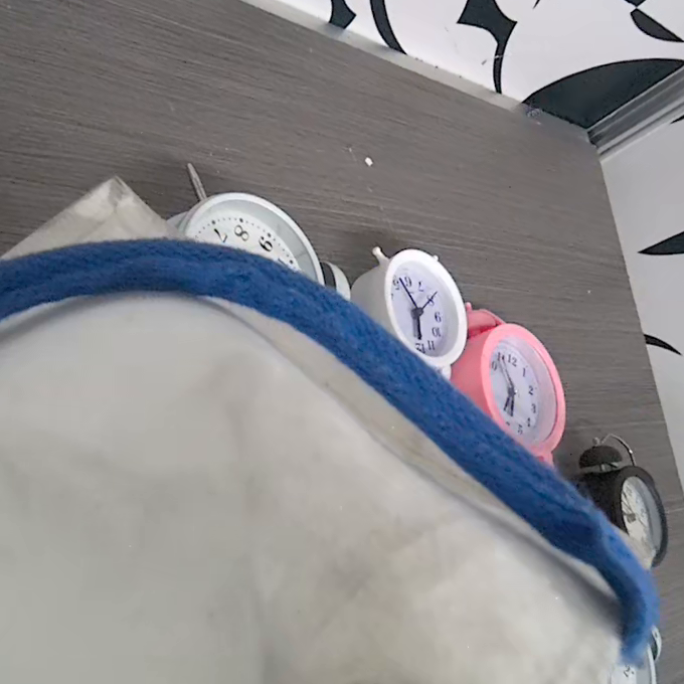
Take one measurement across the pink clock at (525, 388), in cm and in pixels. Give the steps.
Physical size ~ 11.0 cm
Edges: (467, 336), (564, 423)
Apparent size = sqrt((564 - 467)**2 + (423 - 336)**2) = 130 px
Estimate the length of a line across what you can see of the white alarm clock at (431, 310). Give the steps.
Physical size ~ 8.8 cm
Edges: (377, 265), (466, 339)
Apparent size = sqrt((466 - 377)**2 + (339 - 265)**2) = 116 px
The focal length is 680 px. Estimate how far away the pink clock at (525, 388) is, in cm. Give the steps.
Distance from the camera = focal length * physical size / apparent size = 680 * 11.0 / 130 = 57.5 cm
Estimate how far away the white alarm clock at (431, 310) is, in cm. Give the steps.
Distance from the camera = focal length * physical size / apparent size = 680 * 8.8 / 116 = 51.6 cm
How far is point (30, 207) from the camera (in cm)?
38.7
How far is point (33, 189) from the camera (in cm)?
39.1
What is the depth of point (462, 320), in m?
0.515
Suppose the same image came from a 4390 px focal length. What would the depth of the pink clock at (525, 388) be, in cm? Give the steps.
Distance from the camera = focal length * physical size / apparent size = 4390 * 11.0 / 130 = 371.5 cm
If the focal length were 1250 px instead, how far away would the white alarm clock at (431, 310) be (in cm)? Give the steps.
Distance from the camera = focal length * physical size / apparent size = 1250 * 8.8 / 116 = 94.8 cm
